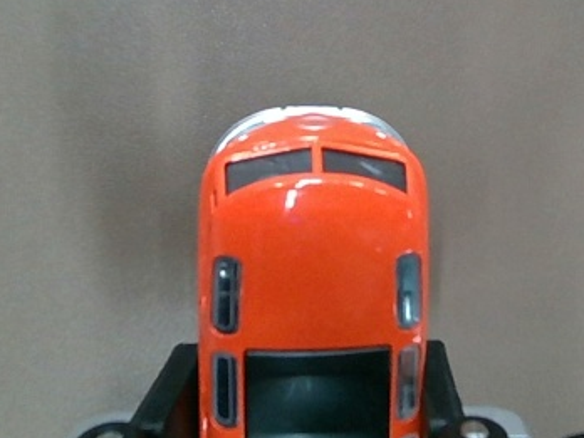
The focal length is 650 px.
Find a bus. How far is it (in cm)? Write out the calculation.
Location: (314, 190)
Edge pixels: (198, 315), (425, 315)
Span in pixels = 425 - 198 = 227 px
True span ≈ 4.4 cm
Distance = focal length × true span / span in pixels = 650 × 4.4 / 227 = 12.6 cm
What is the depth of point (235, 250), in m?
0.121
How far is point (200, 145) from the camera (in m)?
0.168
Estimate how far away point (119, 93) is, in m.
0.165
